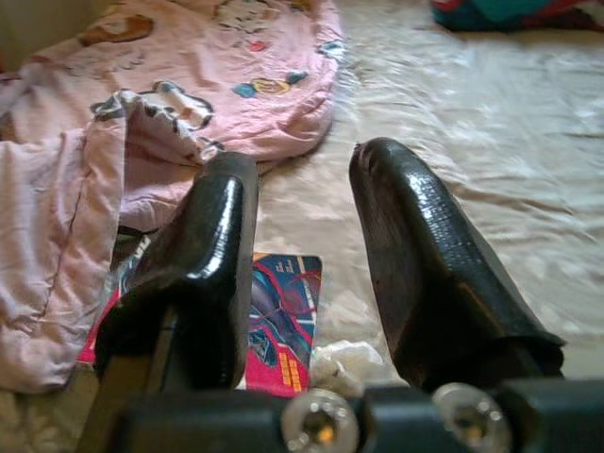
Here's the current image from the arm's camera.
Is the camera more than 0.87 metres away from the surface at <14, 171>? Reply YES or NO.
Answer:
NO
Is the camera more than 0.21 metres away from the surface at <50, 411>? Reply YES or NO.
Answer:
YES
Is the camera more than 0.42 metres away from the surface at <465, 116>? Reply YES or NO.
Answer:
YES
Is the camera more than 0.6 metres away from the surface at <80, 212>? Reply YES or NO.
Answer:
NO
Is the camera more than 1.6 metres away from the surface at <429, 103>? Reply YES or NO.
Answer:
NO
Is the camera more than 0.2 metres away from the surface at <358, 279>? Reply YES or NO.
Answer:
YES
